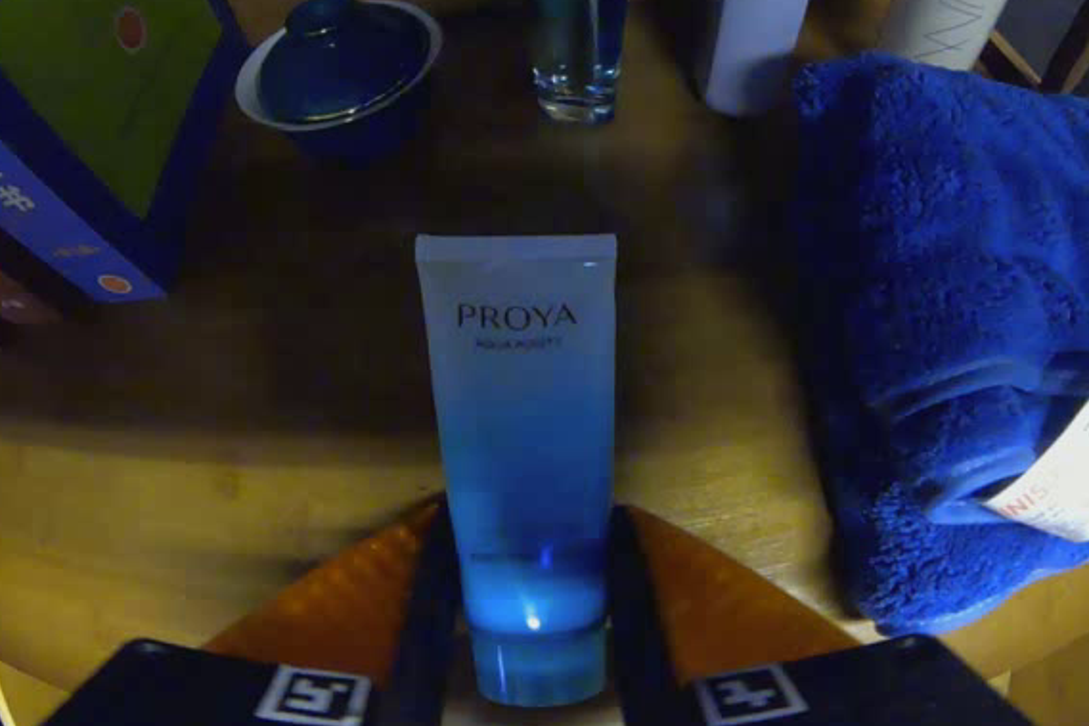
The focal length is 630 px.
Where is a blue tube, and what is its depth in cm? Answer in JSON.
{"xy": [523, 439], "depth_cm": 11.1}
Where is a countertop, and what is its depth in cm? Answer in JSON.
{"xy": [159, 477], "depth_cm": 18.7}
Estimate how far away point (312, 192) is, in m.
0.247
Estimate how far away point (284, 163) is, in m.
0.255
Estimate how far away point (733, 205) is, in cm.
23.4
